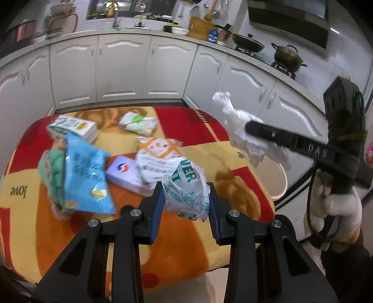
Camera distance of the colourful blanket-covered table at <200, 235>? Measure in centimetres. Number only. 18.3
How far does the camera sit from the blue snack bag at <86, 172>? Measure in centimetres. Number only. 16.4
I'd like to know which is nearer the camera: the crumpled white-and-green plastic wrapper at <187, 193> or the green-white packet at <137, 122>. crumpled white-and-green plastic wrapper
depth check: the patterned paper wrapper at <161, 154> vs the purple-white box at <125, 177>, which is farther patterned paper wrapper
